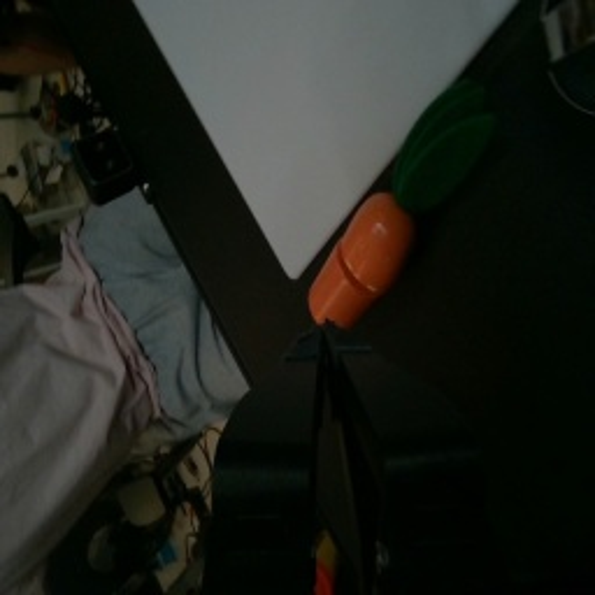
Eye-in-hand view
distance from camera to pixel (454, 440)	0.072 m
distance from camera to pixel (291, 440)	0.074 m
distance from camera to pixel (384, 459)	0.071 m
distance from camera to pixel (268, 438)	0.074 m
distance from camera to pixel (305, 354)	0.114 m
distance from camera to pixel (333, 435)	0.296 m
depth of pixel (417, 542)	0.066 m
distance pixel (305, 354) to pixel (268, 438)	0.041 m
